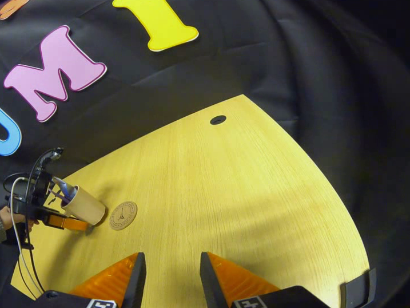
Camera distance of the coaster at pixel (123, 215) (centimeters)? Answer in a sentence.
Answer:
The distance from the camera to the coaster at pixel (123, 215) is 37.5 centimeters.
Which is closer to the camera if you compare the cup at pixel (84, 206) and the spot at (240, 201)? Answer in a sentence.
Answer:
Between the cup at pixel (84, 206) and the spot at (240, 201), the one more in the foreground is the spot at (240, 201).
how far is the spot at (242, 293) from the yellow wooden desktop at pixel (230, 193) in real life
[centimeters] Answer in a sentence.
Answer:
Measured point to point, the yellow wooden desktop at pixel (230, 193) and the spot at (242, 293) are 23.9 centimeters apart.
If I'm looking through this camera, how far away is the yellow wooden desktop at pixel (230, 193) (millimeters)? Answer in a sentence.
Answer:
Seen from the camera, the yellow wooden desktop at pixel (230, 193) lies at a depth of 314 millimeters.
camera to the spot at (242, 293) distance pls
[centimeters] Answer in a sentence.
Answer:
From where the picture was taken, the spot at (242, 293) is about 7.6 centimeters away.
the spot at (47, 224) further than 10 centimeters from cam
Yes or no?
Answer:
yes
